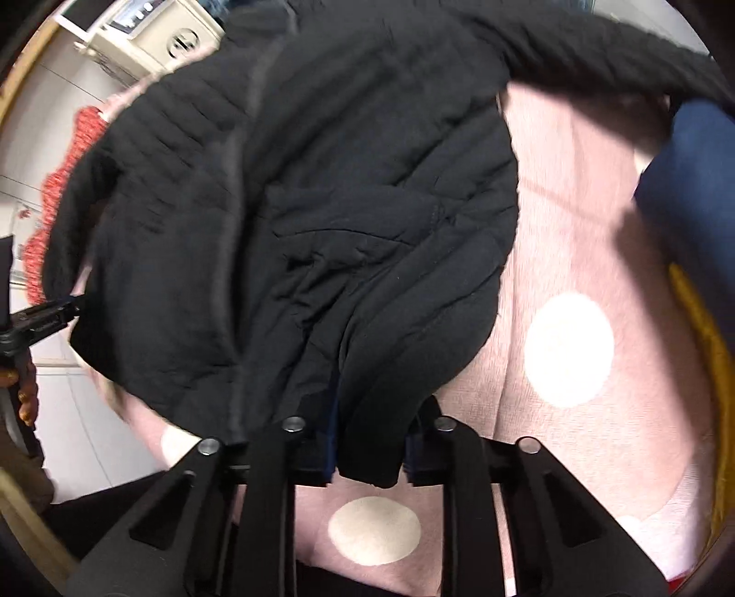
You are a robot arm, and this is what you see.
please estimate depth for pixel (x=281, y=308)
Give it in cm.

About 17.8 cm

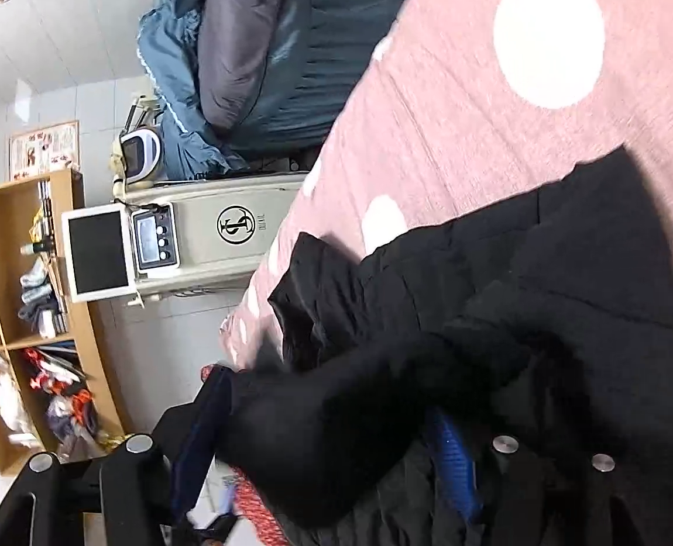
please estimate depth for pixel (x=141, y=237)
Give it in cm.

About 117.9 cm

